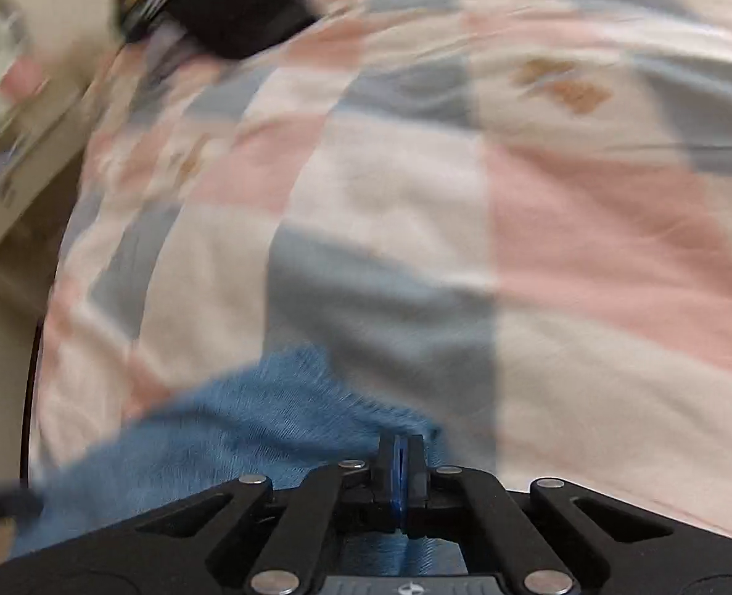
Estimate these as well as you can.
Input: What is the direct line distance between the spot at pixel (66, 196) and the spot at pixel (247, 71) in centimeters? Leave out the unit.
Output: 89.6
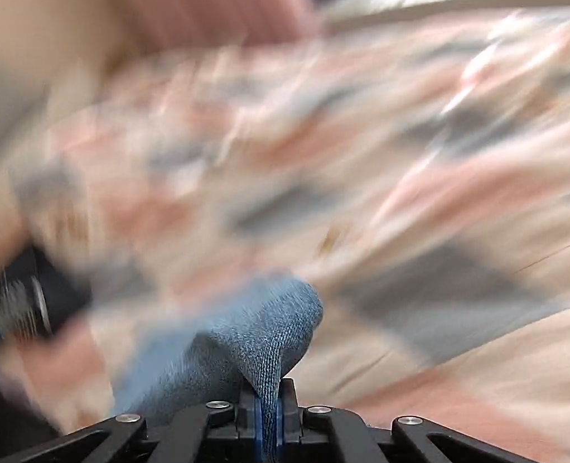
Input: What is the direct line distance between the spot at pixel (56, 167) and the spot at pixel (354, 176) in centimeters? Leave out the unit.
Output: 51.8
